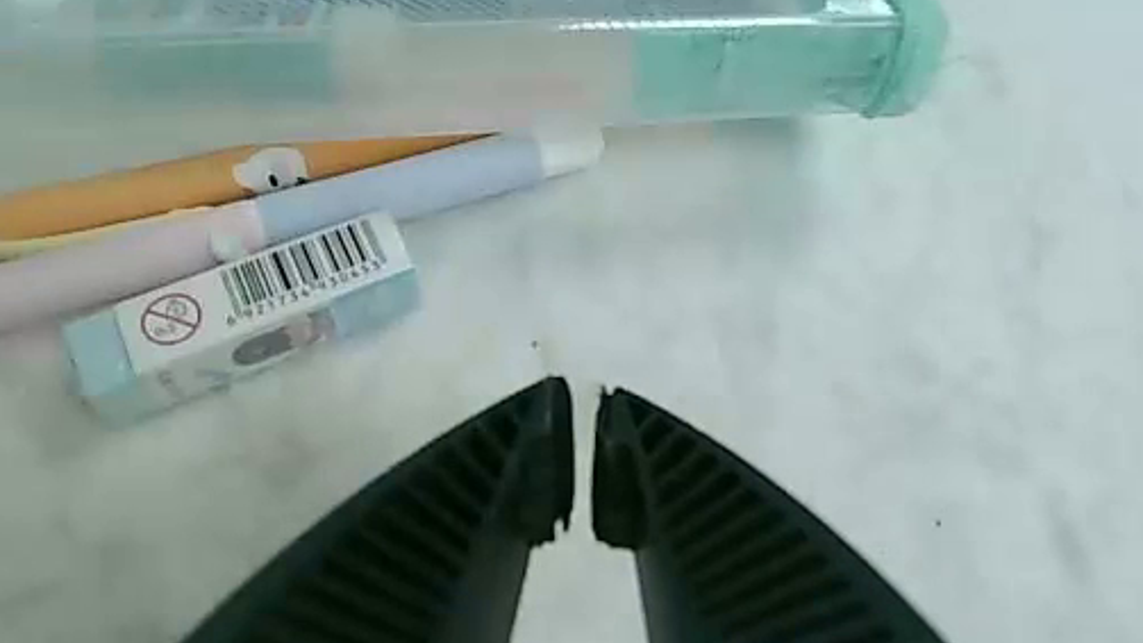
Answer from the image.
Edge to edge, the pale blue eraser spans 21 mm.
